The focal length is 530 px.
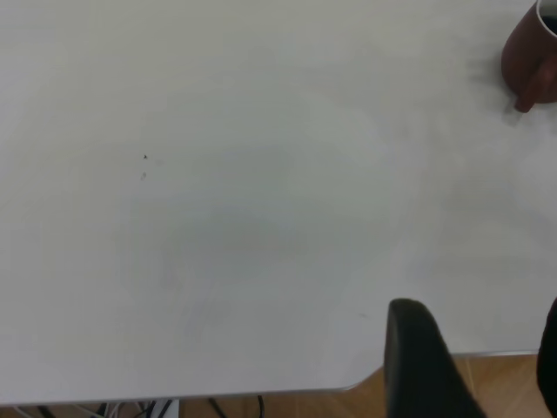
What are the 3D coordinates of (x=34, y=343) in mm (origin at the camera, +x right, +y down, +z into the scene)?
(-216, 111, 466)

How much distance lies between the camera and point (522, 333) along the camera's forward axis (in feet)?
1.569

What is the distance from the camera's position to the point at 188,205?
0.524 m

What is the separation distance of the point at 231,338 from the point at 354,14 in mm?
402

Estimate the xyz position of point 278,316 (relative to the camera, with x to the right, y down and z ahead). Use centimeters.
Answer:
(-0.6, 9.1, 48.0)

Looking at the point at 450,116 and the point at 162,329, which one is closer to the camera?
the point at 162,329

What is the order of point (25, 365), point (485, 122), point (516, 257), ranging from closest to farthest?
point (25, 365), point (516, 257), point (485, 122)

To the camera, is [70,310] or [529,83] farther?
[529,83]

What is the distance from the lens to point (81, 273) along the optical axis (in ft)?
1.617

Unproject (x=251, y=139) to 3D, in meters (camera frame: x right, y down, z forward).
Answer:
(-0.035, -0.079, 0.556)

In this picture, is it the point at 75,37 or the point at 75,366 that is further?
the point at 75,37

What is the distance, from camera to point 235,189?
53.2cm

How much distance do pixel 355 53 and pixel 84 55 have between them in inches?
11.89

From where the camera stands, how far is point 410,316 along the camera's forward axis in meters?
0.113

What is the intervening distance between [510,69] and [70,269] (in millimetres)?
488

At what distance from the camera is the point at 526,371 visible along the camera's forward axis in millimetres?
1471

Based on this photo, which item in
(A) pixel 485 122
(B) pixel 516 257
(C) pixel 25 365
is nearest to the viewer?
(C) pixel 25 365

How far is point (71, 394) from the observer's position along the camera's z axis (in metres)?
0.450

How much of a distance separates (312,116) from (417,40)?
0.529ft

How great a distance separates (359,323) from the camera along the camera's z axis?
1.571ft

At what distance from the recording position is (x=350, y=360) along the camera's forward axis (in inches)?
18.34

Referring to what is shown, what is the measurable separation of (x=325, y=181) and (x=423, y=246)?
0.376ft

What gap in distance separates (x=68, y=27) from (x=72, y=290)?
0.314 metres
